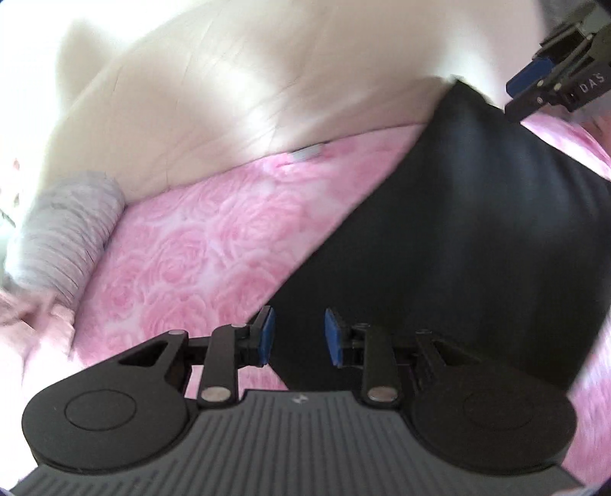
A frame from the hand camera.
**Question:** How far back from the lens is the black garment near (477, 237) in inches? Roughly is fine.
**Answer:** 8

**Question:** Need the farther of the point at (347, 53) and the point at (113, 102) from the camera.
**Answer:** point at (113, 102)

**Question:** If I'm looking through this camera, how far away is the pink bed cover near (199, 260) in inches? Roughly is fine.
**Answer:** 14

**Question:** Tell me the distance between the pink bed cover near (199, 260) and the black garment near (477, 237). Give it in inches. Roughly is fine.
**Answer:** 12

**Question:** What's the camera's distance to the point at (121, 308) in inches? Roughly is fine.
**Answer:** 14

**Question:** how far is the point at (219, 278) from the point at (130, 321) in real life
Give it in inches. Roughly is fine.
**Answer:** 6

